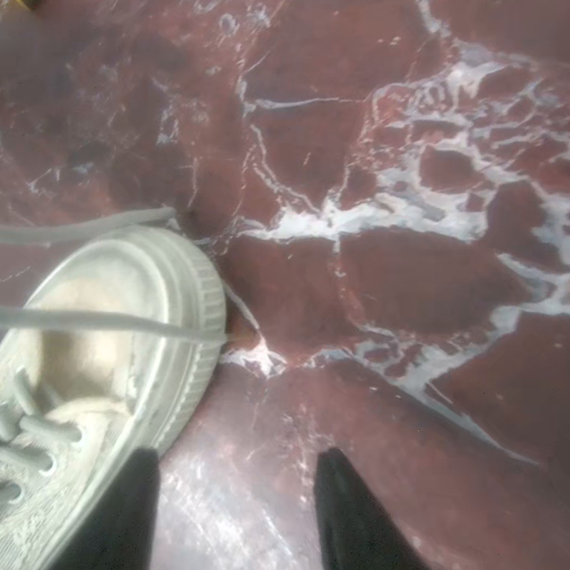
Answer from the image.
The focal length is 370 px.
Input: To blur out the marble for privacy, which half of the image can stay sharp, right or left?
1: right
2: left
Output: 2
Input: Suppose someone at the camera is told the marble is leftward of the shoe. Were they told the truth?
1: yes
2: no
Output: 2
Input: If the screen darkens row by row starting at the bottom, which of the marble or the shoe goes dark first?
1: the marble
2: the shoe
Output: 2
